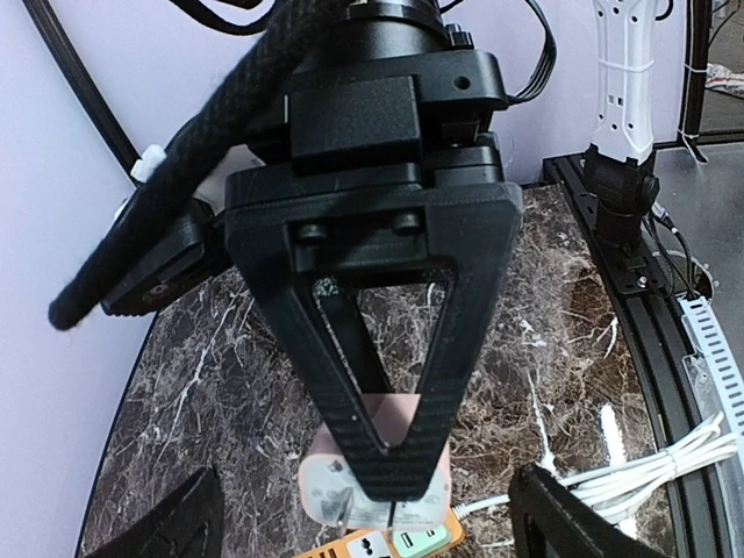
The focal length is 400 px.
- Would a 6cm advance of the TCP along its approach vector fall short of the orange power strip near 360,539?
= yep
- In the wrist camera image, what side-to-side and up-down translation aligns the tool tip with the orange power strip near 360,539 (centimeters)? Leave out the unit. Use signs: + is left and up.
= (0.5, -24.2)
